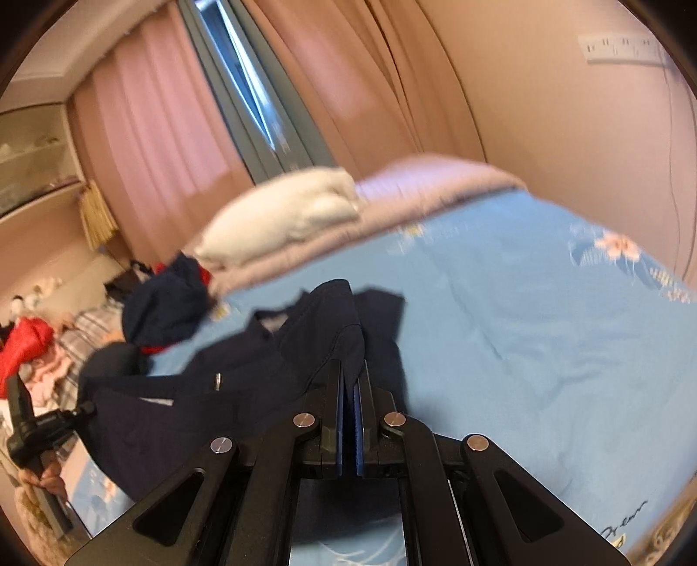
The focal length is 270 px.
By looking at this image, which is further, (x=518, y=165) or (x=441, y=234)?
(x=518, y=165)

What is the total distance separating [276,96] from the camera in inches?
41.40

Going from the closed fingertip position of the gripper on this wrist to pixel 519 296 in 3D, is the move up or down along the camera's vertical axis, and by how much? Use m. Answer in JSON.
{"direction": "up", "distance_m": 0.040}

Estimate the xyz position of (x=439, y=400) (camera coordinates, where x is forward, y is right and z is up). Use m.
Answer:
(0.273, 0.102, -0.113)

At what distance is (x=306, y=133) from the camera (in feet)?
3.909

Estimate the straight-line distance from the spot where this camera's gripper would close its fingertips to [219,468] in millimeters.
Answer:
82

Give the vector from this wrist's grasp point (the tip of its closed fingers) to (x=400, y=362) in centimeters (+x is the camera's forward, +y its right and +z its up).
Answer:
(21.2, 6.8, -4.6)

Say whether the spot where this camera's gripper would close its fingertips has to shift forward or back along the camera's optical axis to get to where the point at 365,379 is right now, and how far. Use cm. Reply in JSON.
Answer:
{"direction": "back", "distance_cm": 2.5}

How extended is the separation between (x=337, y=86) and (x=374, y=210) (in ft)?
2.955

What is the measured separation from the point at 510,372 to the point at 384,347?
164 mm

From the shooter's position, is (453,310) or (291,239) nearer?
(453,310)

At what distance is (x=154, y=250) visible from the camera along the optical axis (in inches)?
54.87

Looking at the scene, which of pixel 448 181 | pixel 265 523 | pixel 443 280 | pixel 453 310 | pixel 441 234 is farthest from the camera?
pixel 448 181

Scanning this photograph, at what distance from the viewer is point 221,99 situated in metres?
1.012

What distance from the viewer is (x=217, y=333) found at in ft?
2.128

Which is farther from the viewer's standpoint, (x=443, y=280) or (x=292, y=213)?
(x=292, y=213)

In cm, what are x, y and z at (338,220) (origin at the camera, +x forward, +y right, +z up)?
(73.1, -2.6, 22.1)

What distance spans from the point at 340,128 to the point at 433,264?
1.088m

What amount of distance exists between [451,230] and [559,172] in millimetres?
746

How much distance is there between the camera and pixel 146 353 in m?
0.687

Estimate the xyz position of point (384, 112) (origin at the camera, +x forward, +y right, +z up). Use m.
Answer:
(1.155, 0.195, 0.976)

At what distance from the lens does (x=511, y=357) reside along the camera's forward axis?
10.65 inches

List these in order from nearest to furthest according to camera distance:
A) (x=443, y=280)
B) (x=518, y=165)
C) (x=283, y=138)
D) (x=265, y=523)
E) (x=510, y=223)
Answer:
(x=265, y=523)
(x=443, y=280)
(x=510, y=223)
(x=518, y=165)
(x=283, y=138)

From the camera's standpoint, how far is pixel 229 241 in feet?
2.520

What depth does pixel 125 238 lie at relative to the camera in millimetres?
1321

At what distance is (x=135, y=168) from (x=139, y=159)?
61mm

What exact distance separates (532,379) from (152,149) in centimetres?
189.1
